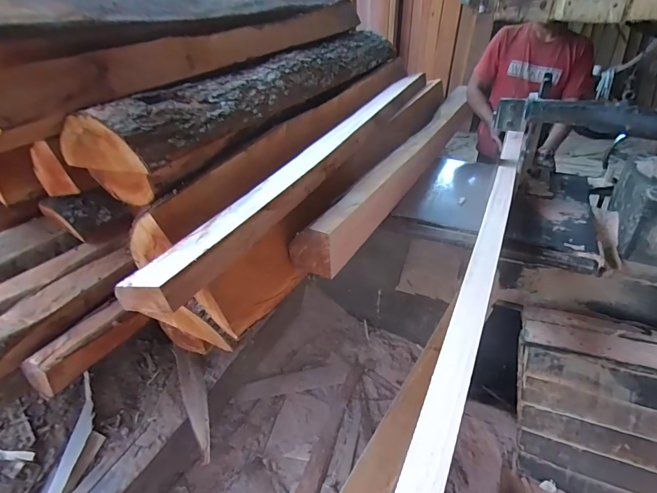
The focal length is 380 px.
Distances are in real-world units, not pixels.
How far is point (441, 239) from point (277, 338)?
0.86m

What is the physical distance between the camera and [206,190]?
111.7cm

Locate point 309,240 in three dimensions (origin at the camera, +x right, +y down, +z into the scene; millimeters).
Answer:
(-55, -18, 1094)

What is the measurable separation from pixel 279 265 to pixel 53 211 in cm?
80.6

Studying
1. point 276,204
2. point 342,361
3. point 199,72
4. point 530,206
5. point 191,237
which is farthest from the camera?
point 342,361

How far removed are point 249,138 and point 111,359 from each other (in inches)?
35.82

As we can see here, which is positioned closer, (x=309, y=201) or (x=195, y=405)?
(x=309, y=201)

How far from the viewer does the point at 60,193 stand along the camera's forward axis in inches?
48.33

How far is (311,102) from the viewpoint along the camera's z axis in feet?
5.32

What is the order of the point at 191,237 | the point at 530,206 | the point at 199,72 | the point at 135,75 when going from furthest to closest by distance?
the point at 530,206 > the point at 199,72 > the point at 135,75 > the point at 191,237

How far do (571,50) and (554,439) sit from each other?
1.63 meters

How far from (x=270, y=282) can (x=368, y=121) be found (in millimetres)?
797

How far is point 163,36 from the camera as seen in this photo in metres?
1.19

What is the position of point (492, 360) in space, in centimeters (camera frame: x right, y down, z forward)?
(71.3, 49.5, 166.5)

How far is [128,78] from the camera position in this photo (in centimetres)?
108.2

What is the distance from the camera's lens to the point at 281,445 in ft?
4.82

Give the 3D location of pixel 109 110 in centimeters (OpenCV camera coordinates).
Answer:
(-55.4, -34.3, 96.9)

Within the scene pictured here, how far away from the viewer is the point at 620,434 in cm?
126.2

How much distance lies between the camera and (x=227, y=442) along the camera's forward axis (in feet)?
4.67

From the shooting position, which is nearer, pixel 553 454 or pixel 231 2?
pixel 553 454

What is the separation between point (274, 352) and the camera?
5.655 feet

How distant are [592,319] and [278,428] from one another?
1.22m
